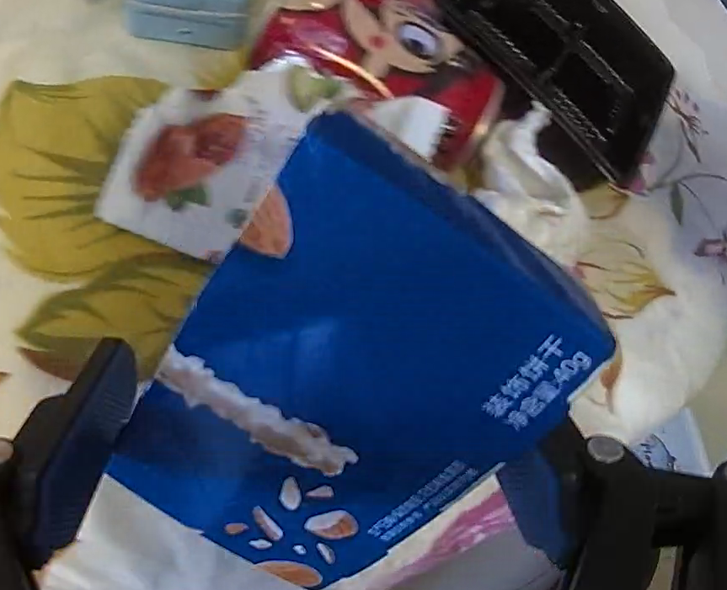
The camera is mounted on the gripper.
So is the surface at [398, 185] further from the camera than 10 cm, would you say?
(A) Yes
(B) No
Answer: (B)
